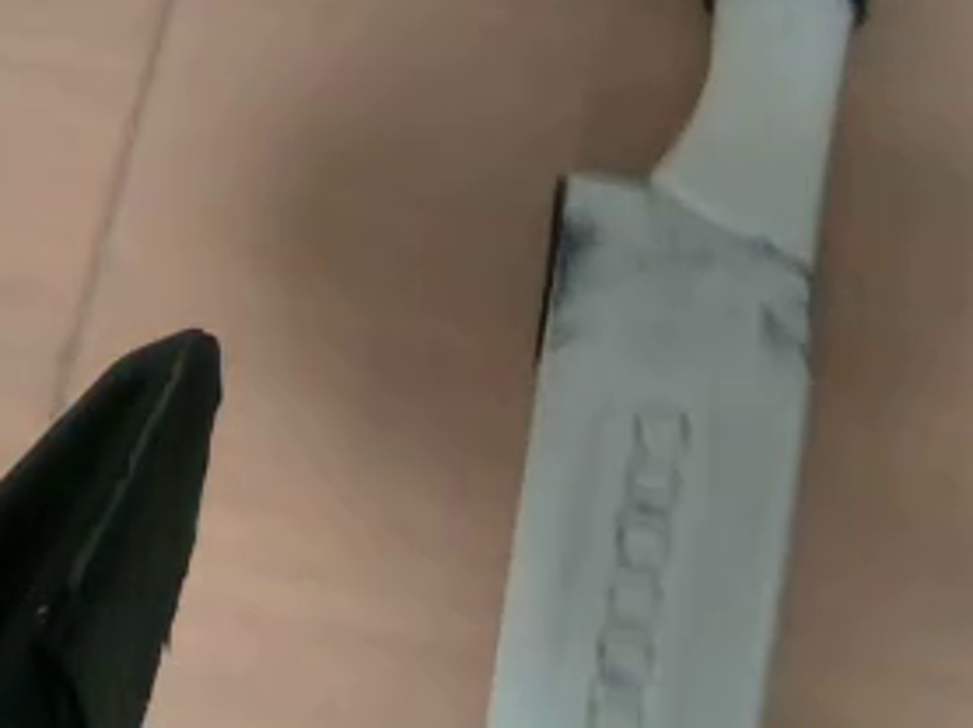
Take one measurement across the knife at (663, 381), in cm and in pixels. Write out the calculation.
Physical size ~ 4.4 cm
Edge pixels: (538, 362), (808, 404)
Apparent size = sqrt((808 - 538)**2 + (404 - 362)**2) = 273 px
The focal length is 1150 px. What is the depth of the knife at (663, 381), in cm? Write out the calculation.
Depth = focal length * physical size / apparent size = 1150 * 4.4 / 273 = 18.5 cm
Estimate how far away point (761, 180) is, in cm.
18.8
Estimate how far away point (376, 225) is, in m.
0.205
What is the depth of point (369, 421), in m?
0.199
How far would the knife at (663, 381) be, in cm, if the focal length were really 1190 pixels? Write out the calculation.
Depth = focal length * physical size / apparent size = 1190 * 4.4 / 273 = 19.2 cm
